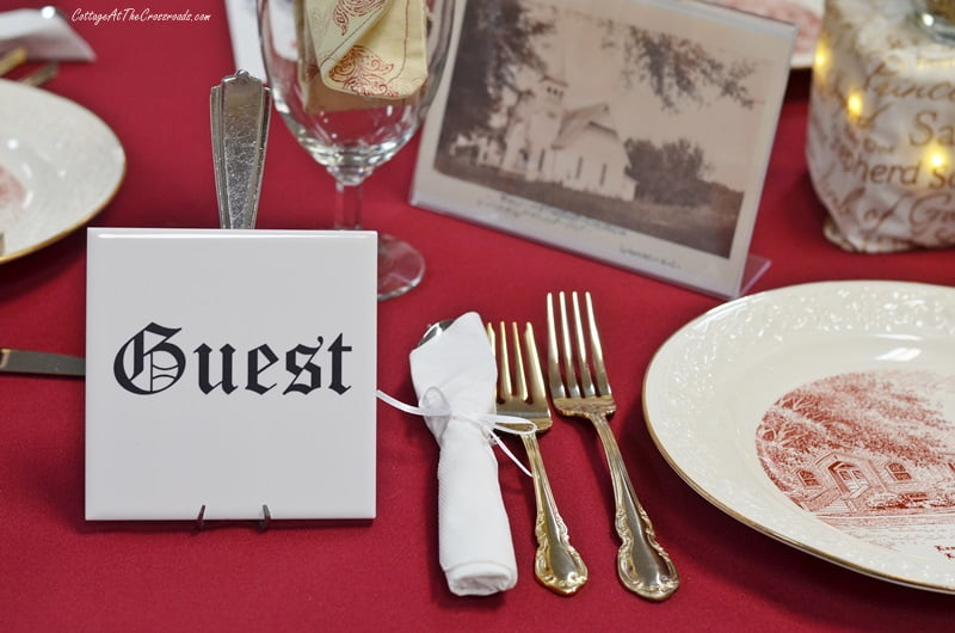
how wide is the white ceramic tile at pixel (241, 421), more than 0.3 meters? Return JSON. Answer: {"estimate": false}
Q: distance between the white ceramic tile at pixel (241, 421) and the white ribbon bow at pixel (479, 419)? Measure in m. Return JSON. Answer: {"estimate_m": 0.092}
